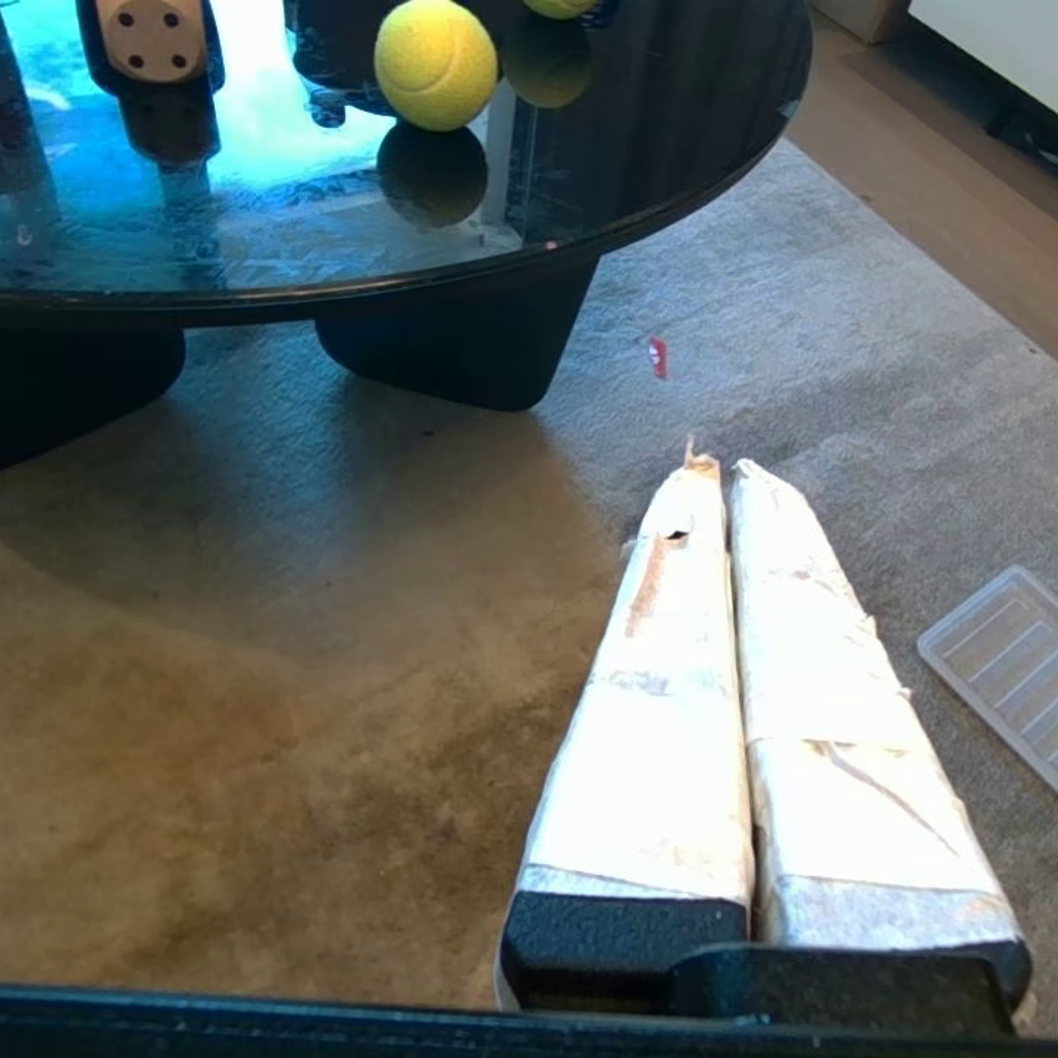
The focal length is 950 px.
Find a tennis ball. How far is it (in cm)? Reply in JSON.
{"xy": [432, 56], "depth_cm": 49.5}
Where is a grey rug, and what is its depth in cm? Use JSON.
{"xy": [138, 692], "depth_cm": 75.1}
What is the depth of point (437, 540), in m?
0.90
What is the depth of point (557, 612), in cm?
87.4
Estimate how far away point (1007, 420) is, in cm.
117.7
